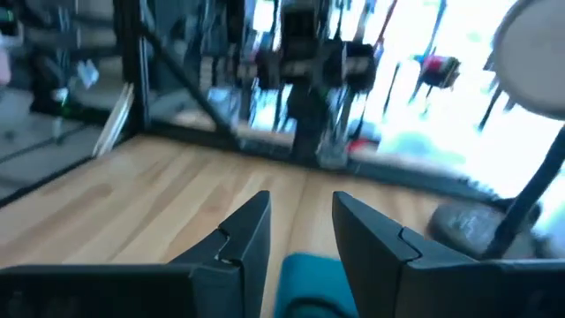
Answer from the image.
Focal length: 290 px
Work out how far pixel <449, 245> is from the camera's viewpoint. Use cm. Answer in JSON.
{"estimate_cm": 39.4}
How much distance separates the camera from pixel <246, 148>? Use cm. Answer in JSON.
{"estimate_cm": 59.3}
Say which is more distant from the camera: pixel <244, 190> or pixel <321, 74>. Answer in JSON.
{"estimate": "pixel <244, 190>"}
depth of pixel <289, 181>
Use cm. Answer in JSON.
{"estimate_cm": 52.7}
